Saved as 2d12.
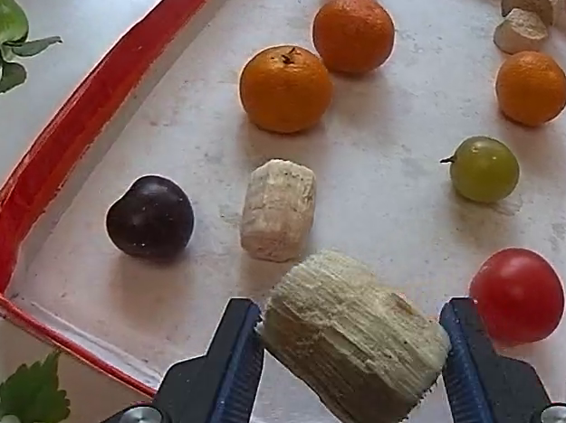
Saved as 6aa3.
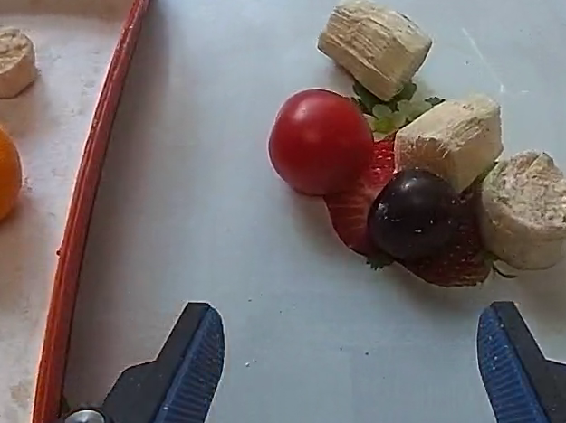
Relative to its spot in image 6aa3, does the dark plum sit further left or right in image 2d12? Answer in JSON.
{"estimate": "left"}
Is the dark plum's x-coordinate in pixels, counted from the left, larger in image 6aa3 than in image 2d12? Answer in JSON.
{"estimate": "yes"}
